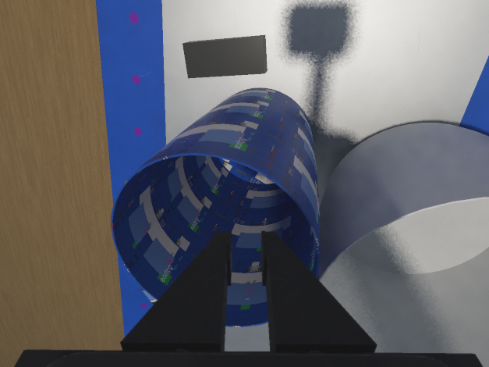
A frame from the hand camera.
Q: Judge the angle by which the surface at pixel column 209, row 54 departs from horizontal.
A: 0°
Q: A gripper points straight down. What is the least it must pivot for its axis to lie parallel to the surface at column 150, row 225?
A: 1°
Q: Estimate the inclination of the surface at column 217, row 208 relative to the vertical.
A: 3°
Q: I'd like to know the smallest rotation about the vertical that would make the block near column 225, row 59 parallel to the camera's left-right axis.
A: 5°
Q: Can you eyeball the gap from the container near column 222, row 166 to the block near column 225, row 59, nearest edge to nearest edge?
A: 1.4 centimetres
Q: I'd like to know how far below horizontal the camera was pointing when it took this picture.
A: 59°
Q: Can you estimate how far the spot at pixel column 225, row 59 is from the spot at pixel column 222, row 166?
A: 11.4 centimetres
